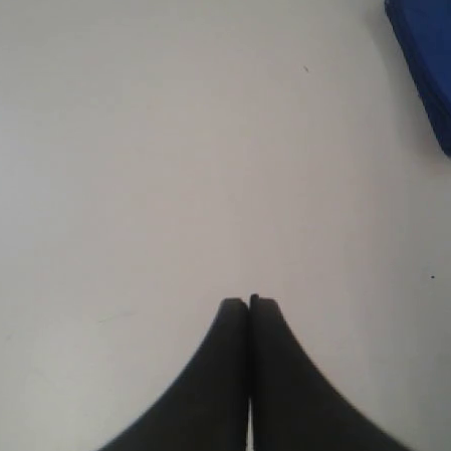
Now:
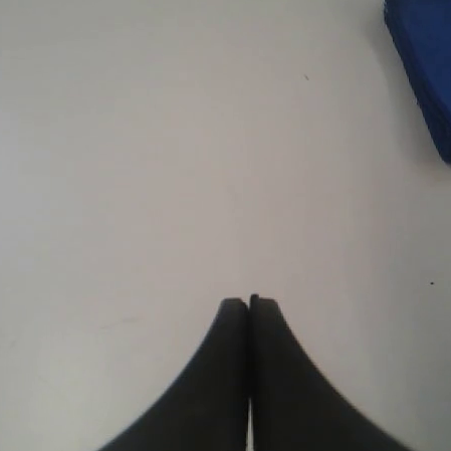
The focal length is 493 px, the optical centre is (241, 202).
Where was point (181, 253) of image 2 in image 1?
[177, 249]
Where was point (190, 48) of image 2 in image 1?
[186, 39]
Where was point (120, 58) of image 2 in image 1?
[114, 49]
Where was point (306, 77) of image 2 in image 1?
[305, 68]
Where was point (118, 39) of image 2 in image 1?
[112, 29]
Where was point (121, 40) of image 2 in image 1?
[115, 30]
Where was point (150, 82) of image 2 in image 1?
[145, 74]
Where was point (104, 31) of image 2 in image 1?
[98, 21]
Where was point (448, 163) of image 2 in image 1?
[450, 156]
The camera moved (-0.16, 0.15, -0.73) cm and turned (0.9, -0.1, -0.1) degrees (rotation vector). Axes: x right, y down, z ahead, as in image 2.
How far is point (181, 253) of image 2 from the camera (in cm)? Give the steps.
Match in image 1: (177, 249)
Lens distortion: small
Without the rotation = (177, 249) rotated by (-0.9, 0.1, 0.1) degrees = (178, 257)
Shift in y = 257 − 253 = 4 px, too small to triangulate
Depth ≈ 33.8 cm
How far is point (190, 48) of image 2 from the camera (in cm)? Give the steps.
Match in image 1: (186, 39)
Lens distortion: small
Without the rotation = (186, 39) rotated by (-0.9, 0.1, 0.1) degrees = (187, 47)
Shift in x = 187 − 190 = -3 px, too small to triangulate
Depth ≈ 42.4 cm
